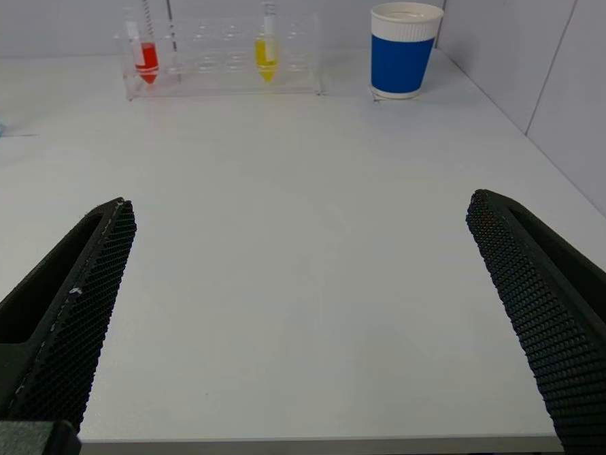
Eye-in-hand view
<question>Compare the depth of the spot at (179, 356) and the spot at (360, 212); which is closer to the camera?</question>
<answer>spot at (179, 356)</answer>
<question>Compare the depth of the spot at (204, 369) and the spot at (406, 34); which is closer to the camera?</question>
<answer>spot at (204, 369)</answer>
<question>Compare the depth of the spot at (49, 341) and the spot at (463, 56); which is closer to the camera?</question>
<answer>spot at (49, 341)</answer>
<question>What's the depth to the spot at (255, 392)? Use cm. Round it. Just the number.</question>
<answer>23</answer>
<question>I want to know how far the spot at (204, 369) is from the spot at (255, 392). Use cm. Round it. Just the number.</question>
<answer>3</answer>
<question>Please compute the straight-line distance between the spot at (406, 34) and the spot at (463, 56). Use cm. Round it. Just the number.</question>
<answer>16</answer>
